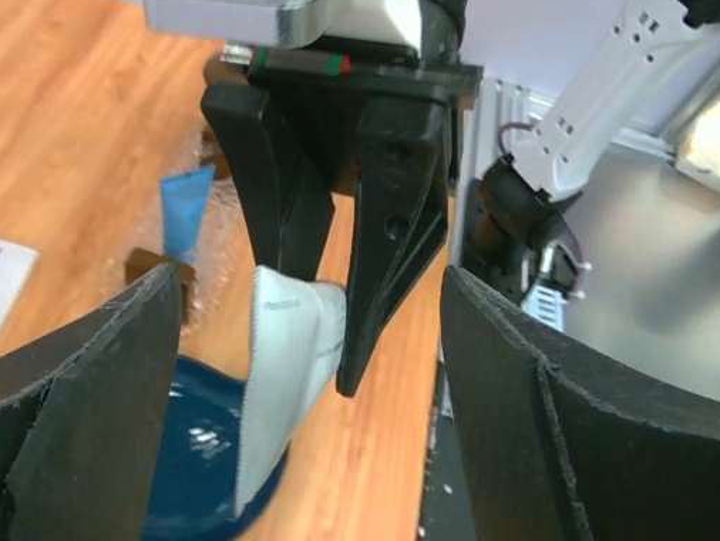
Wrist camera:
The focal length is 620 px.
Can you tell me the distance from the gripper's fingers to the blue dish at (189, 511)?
398 mm

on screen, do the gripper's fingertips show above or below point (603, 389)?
above

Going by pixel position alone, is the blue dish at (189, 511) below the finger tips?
yes

